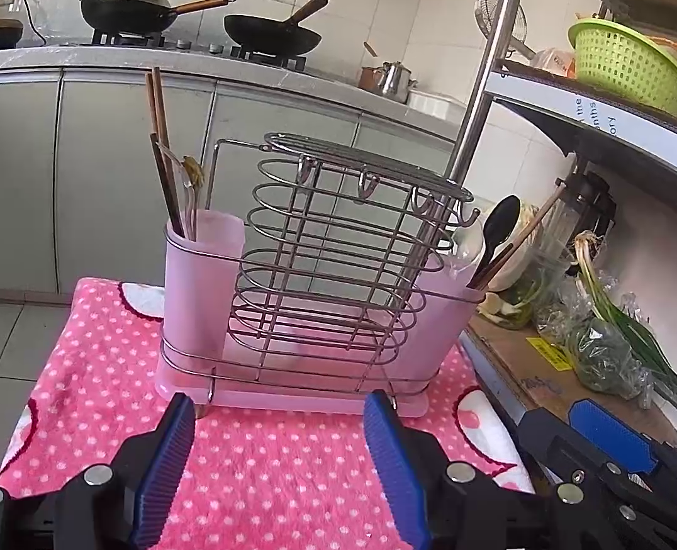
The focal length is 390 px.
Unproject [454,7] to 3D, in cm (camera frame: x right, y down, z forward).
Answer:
(49.0, -104.1, 120.7)

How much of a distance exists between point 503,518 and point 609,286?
694mm

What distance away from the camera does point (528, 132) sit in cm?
96.0

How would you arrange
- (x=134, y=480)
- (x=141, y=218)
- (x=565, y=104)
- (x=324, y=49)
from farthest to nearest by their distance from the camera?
1. (x=324, y=49)
2. (x=141, y=218)
3. (x=565, y=104)
4. (x=134, y=480)

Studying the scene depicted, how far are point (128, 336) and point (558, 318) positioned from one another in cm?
65.0

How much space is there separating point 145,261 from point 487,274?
0.975 meters

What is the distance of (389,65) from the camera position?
1240mm

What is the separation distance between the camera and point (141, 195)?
0.921 m

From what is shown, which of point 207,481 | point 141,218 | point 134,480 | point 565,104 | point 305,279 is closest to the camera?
point 134,480

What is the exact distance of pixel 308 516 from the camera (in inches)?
10.40

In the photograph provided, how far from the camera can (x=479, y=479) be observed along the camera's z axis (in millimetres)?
76

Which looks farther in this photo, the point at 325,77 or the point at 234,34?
the point at 325,77

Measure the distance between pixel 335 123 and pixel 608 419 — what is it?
99.7 cm

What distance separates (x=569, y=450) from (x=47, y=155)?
3.638 ft

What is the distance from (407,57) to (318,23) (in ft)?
1.343

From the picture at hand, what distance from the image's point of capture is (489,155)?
1.103 metres

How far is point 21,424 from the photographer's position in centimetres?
22.0

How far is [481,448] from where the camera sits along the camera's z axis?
0.388 metres

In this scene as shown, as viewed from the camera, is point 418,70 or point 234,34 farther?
point 418,70

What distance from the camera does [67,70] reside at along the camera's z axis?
67.5 cm

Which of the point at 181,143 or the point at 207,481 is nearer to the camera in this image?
the point at 207,481

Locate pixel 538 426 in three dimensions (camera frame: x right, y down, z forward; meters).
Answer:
(0.086, 0.060, 0.138)

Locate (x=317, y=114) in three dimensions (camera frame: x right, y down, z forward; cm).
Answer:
(-4.6, -43.3, 98.5)
